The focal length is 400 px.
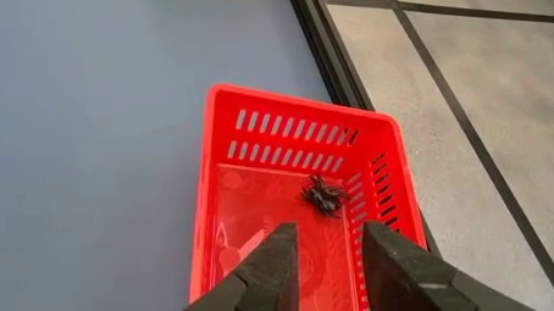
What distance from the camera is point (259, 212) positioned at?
0.793ft

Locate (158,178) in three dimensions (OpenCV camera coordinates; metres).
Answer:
(-0.071, 0.014, 0.237)

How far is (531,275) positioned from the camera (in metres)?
1.304

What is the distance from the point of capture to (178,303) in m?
0.202

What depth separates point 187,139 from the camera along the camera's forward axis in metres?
0.258

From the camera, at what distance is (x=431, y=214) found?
1.313 m

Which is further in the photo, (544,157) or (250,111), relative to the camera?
(544,157)

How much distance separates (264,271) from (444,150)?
1566mm

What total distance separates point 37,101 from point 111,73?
4.9 cm

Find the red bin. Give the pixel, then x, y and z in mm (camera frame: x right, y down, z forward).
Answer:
[289,143], at (8, -7, 243)

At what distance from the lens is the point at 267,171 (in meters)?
0.258

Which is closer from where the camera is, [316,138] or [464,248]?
[316,138]

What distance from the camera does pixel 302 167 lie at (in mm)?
260

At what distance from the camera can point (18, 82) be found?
0.246m

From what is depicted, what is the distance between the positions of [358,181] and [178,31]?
177 mm

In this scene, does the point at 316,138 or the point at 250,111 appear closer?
the point at 250,111

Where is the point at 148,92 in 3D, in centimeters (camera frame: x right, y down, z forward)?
(-8.6, -4.2, 27.0)

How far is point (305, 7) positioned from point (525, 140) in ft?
5.606
